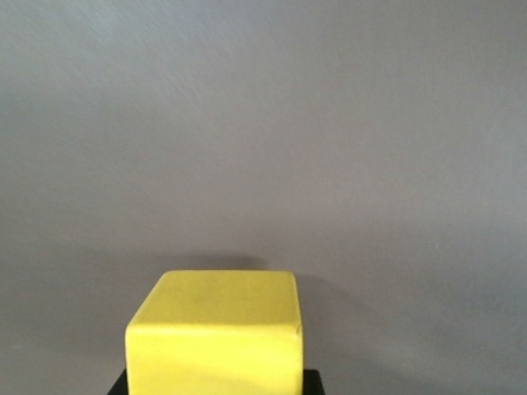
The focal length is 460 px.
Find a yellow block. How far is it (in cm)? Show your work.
Position in the image: (215, 344)
Edges: (127, 373), (301, 373)
Apparent size = 301 - 127 = 174 px
Real size ~ 5.0 cm
Distance = focal length * real size / apparent size = 460 * 5.0 / 174 = 13.2 cm
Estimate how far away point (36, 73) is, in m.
0.185
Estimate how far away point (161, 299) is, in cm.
14.8
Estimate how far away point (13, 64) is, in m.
0.185
